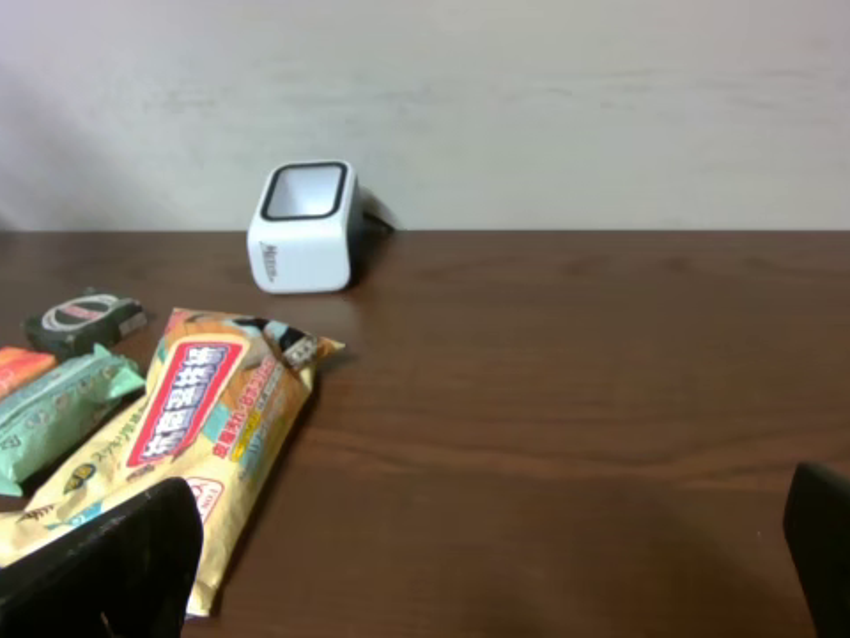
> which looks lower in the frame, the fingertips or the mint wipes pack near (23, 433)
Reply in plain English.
The fingertips are lower in the frame.
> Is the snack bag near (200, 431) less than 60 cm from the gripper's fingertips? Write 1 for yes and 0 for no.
1
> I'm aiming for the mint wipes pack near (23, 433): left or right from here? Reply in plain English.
Pretty sure it's left.
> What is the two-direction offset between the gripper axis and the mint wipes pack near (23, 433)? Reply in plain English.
It's 26.1 cm to the left and 12.3 cm down.
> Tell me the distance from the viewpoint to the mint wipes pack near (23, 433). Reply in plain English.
I'd estimate 32.2 cm.
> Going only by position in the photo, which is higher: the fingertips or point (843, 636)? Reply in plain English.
The fingertips are higher in the photo.
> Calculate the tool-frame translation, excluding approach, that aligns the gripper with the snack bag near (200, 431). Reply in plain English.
Aligning the claw with the snack bag near (200, 431) in the gripper frame takes 14.9 cm to the left and 10.9 cm down.
